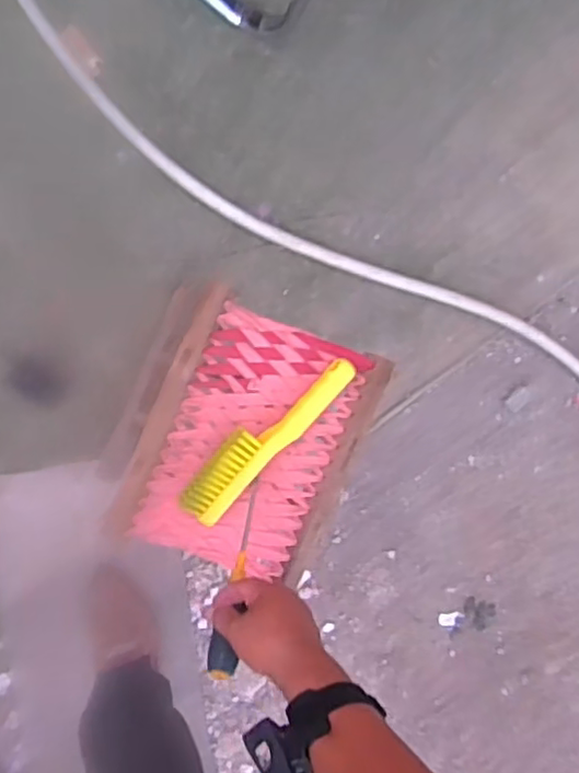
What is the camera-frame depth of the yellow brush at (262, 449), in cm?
79.6
